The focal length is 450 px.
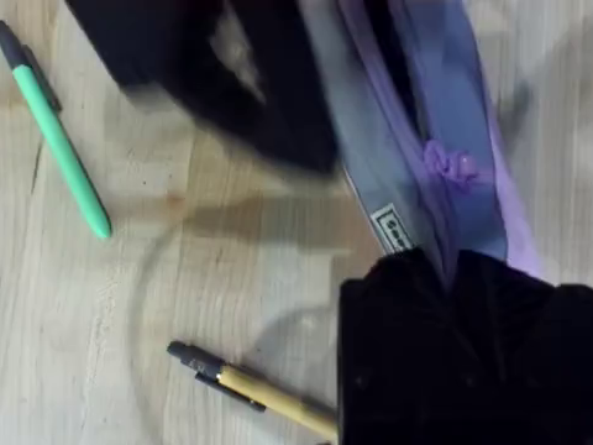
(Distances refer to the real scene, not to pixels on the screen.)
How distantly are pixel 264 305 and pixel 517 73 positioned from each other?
0.677ft

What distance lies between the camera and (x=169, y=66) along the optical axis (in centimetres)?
11.8

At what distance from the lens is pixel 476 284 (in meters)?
0.166

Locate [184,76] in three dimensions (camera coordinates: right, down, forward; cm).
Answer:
(-2.9, -3.9, 12.2)

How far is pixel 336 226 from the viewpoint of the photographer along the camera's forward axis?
0.265m

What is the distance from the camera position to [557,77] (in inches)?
10.39

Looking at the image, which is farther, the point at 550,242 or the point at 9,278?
the point at 9,278

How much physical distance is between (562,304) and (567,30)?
8.04 inches

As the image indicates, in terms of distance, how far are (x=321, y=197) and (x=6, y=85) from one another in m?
0.202

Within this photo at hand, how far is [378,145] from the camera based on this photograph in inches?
7.04

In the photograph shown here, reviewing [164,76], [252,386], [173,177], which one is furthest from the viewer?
[173,177]

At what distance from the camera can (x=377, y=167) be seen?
183mm

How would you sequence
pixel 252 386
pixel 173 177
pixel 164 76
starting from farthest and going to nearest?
pixel 173 177 → pixel 252 386 → pixel 164 76

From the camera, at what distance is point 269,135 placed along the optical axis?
0.444 feet

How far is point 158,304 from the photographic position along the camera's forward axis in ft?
0.878

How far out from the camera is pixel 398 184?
0.180 m

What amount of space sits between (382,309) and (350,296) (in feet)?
0.042

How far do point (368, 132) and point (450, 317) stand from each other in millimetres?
78

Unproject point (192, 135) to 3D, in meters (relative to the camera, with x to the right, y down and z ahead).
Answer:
(-0.062, -0.052, 0.276)

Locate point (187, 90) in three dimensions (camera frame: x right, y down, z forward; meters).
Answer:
(-0.029, -0.035, 0.124)

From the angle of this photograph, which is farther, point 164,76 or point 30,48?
point 30,48

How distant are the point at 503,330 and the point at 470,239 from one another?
0.051 meters
